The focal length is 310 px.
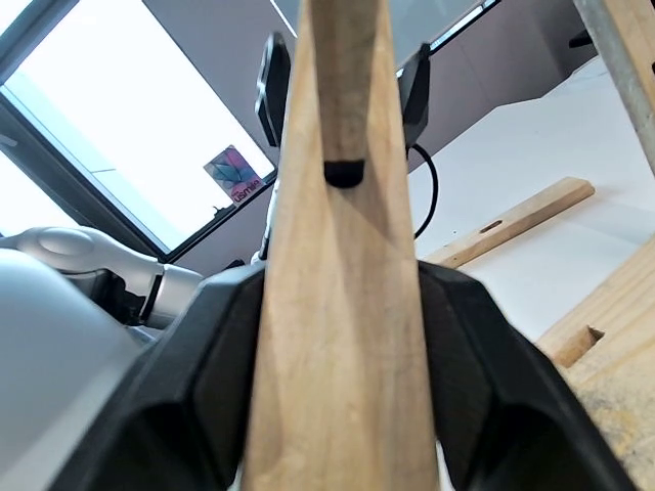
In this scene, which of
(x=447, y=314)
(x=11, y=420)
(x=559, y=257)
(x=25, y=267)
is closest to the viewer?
(x=447, y=314)

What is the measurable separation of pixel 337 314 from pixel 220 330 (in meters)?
0.029

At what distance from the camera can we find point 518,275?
1.104 ft

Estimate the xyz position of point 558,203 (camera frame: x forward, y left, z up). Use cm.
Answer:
(37.1, -26.9, 6.8)

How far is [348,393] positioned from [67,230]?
0.310 meters

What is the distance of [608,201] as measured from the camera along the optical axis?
1.105ft

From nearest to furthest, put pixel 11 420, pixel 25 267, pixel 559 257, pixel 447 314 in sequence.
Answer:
pixel 447 314 < pixel 11 420 < pixel 25 267 < pixel 559 257

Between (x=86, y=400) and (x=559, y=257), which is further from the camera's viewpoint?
(x=559, y=257)

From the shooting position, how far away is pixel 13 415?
0.524 ft

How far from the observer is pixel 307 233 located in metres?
0.087

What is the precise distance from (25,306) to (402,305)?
0.233 m

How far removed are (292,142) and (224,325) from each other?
0.060 metres

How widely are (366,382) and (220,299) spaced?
38 mm

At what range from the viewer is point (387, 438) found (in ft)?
0.222

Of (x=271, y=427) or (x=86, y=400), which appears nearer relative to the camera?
(x=271, y=427)

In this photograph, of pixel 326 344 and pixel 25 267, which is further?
pixel 25 267

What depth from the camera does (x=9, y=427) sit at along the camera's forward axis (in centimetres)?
15.7

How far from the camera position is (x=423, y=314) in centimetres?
7.9

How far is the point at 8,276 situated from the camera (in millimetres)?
193

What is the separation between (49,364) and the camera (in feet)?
0.597

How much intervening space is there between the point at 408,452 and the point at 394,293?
0.035 meters

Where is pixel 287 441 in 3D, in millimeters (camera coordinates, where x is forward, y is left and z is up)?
(67, 10, -39)

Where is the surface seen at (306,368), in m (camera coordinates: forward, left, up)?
(0.073, 0.006, -0.026)
